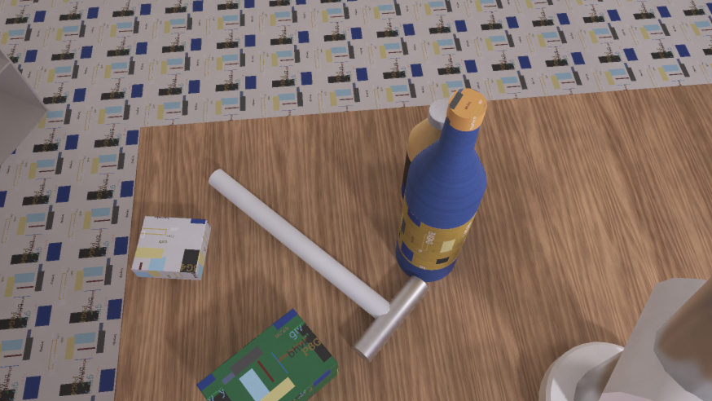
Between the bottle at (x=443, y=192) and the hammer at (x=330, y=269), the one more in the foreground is the bottle.
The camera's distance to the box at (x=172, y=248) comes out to 69.3 centimeters.
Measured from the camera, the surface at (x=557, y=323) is 67.7 centimeters away.
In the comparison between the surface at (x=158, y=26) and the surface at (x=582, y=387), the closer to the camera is the surface at (x=582, y=387).
